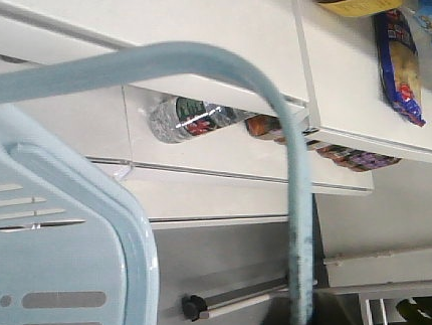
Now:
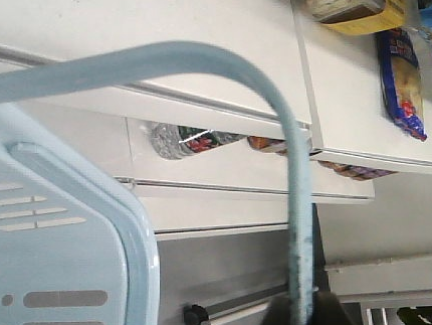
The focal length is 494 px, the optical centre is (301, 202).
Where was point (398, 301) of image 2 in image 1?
[396, 291]
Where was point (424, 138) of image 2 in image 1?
[422, 123]
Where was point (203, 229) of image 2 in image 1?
[202, 219]
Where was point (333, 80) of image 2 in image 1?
[330, 61]
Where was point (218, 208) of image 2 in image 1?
[217, 198]
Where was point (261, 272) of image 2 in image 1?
[260, 264]
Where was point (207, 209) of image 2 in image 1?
[206, 199]
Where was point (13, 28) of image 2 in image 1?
out of view
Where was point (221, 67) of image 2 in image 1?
moved
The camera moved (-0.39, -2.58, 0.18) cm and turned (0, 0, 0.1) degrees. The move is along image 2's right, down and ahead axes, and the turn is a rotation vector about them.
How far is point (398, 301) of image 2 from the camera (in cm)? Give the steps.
Match in image 1: (396, 291)
Lens distortion: small
Without the rotation = (396, 291) rotated by (0, 0, -0.1) degrees = (396, 291)
Shift in y = 291 − 301 = -10 px
Pixels from centre = 291 − 202 = 89 px
Depth = (focal length × move down − pixels from centre × move ahead) ÷ shift = (494 × (-2.58) − 89 × 0.18) ÷ (-10) = (-1274.52 − 16.02) ÷ (-10) = -1290.54 ÷ (-10) = 129.1 cm
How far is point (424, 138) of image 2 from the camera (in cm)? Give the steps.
Match in image 1: (422, 123)
Lens distortion: small
Without the rotation = (422, 123) rotated by (0, 0, -0.1) degrees = (422, 123)
Shift in y = 123 − 138 = -15 px
Pixels from centre = 123 − 202 = -79 px
Depth = (focal length × move down − pixels from centre × move ahead) ÷ shift = (494 × (-2.58) − (-79) × 0.18) ÷ (-15) = (-1274.52 − (-14.22)) ÷ (-15) = -1260.3 ÷ (-15) = 84.0 cm
